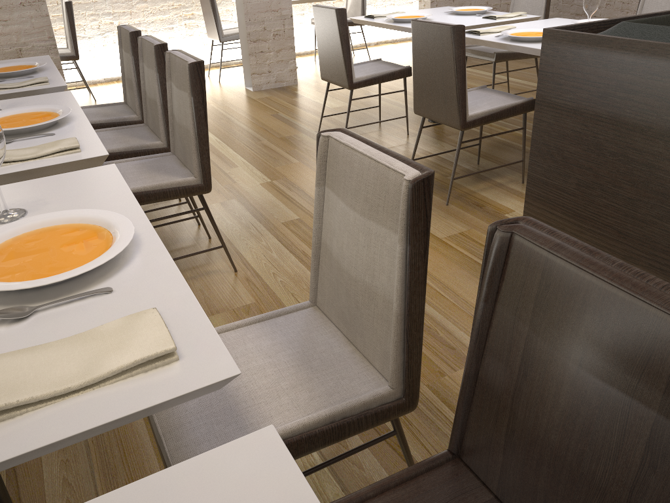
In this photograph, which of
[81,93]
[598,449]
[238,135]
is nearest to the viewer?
[598,449]

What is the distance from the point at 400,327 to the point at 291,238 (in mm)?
1725

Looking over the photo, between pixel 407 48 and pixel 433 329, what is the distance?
19.6 feet

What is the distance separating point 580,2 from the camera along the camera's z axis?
6.86m

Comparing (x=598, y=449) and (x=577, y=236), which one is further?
(x=577, y=236)

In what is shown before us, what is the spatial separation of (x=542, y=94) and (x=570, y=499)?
5.17ft

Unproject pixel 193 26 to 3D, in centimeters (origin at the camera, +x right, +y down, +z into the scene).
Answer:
(-161, -228, 661)

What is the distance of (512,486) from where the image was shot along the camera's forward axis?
90 cm

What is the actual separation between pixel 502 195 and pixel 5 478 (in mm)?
2544

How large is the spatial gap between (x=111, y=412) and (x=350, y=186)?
0.65 metres

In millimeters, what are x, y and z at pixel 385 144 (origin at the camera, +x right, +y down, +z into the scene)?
(348, -574, 4026)

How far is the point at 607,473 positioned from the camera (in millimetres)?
731

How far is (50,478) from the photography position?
1586 mm

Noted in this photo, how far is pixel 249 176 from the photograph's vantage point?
359 cm

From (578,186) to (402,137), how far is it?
2.22m

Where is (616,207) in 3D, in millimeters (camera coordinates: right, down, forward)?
(920, -65, 1894)

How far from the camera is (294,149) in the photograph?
402 cm

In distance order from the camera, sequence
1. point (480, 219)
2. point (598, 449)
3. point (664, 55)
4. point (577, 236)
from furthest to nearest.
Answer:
1. point (480, 219)
2. point (577, 236)
3. point (664, 55)
4. point (598, 449)

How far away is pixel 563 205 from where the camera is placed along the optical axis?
6.86ft

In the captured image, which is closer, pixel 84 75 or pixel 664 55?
pixel 664 55

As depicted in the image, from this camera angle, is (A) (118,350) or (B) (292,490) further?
(A) (118,350)

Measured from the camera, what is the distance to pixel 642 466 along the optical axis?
69 cm

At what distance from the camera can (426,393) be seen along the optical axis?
1812 millimetres
